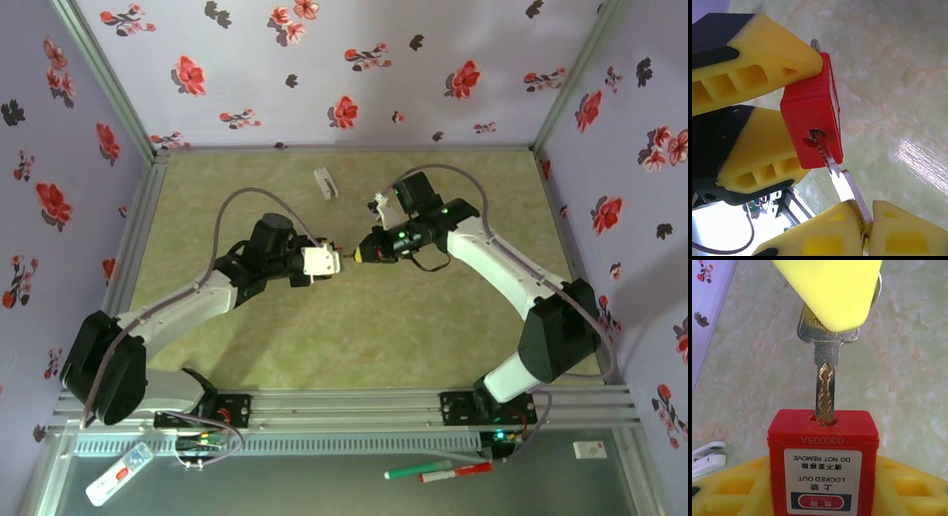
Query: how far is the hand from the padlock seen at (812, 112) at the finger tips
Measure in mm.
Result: around 44 mm
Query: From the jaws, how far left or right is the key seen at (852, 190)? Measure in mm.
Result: 4 mm left
